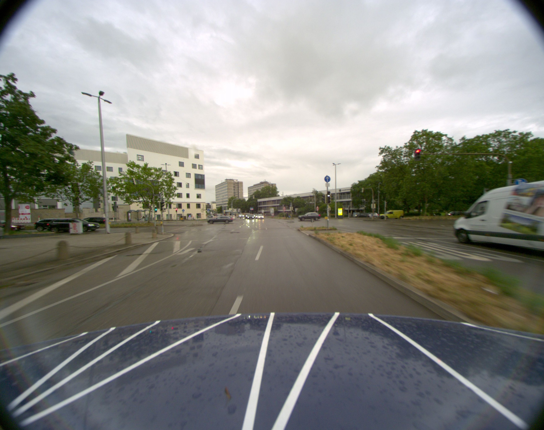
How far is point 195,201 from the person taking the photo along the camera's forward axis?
71902 mm

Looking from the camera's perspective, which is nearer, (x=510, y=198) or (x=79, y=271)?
(x=79, y=271)

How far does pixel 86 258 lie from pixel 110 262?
104cm

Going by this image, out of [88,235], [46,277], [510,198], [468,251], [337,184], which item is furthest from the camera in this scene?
[337,184]

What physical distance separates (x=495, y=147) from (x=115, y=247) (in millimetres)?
56441

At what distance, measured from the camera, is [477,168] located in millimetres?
28751

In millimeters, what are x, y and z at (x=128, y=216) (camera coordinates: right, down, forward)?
(-33117, -142, 43766)

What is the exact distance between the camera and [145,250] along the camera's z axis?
33.5 feet

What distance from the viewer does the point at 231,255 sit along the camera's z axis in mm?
8372

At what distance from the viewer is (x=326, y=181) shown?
1713 cm

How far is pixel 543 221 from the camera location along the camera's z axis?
6.19m

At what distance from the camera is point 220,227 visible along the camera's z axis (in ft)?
90.0

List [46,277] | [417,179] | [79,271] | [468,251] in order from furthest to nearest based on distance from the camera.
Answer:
[417,179]
[468,251]
[79,271]
[46,277]

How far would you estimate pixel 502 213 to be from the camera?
753 cm

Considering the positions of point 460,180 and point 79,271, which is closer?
point 79,271

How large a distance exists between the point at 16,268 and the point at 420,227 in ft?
95.7

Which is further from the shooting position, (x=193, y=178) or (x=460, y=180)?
(x=193, y=178)

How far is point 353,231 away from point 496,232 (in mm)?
9827

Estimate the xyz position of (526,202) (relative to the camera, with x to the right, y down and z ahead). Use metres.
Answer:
(8.94, -0.53, 6.73)

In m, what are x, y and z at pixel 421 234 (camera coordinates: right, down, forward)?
(11.85, 1.35, 15.22)

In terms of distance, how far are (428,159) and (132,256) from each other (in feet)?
119

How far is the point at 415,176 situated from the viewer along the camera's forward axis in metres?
30.6

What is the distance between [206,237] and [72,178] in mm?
15059
